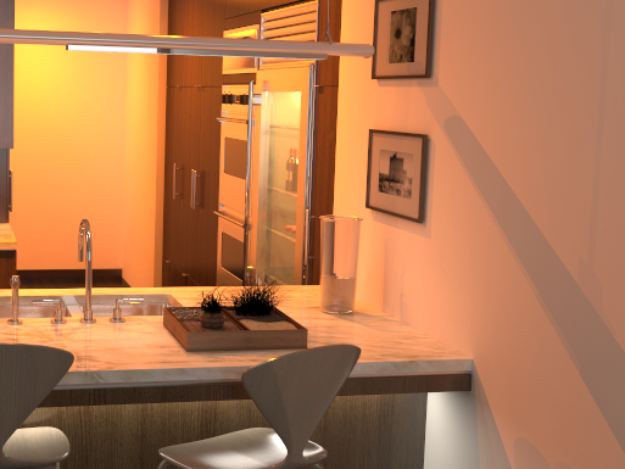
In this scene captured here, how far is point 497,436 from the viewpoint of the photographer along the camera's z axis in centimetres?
324

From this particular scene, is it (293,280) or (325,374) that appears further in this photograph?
(293,280)

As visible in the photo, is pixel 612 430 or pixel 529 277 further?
pixel 529 277

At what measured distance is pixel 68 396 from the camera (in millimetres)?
2987

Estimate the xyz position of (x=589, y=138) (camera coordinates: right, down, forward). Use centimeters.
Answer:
(69, -24, 279)

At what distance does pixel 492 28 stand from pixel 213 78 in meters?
3.66

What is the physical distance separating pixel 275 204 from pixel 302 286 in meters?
1.04

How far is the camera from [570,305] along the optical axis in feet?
9.42

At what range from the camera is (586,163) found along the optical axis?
280 centimetres

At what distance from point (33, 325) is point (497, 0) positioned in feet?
5.89

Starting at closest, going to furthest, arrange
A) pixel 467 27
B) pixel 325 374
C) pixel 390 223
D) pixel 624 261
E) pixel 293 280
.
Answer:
1. pixel 624 261
2. pixel 325 374
3. pixel 467 27
4. pixel 390 223
5. pixel 293 280

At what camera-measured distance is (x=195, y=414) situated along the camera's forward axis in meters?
3.44

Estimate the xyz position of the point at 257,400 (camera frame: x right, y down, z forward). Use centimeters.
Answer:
(-14, 43, 281)

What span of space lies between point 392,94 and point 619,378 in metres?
1.60

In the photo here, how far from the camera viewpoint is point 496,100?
324 cm

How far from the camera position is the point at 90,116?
31.5ft

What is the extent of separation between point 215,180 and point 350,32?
2.49 m

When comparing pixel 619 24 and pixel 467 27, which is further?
pixel 467 27

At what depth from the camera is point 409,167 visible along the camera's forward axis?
12.4 ft

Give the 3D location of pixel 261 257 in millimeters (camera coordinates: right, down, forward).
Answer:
(-273, 122, 5722)

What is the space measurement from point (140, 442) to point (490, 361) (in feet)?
3.64

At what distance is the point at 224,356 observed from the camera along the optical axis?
3.25 m

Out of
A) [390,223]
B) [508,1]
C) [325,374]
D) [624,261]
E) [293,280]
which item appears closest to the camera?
[624,261]
